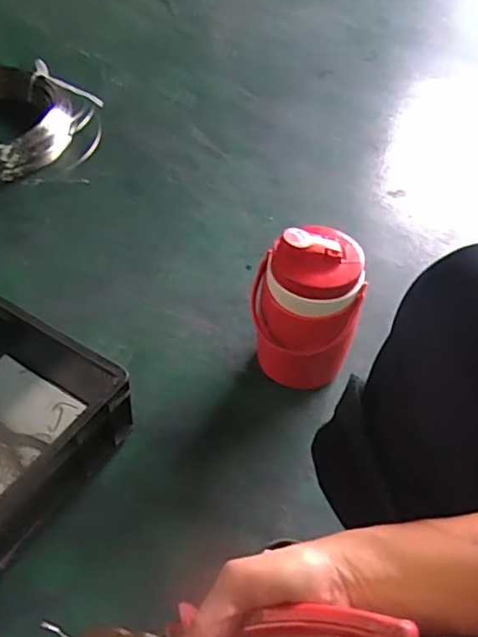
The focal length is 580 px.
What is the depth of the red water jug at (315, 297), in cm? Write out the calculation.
Opposite edges: (308, 224), (308, 390)
Real span ≈ 21.1 cm
Span in the image = 390 − 224 = 166 px
Distance = focal length × real span ÷ span in the image = 580 × 21.1 ÷ 166 = 73.7 cm
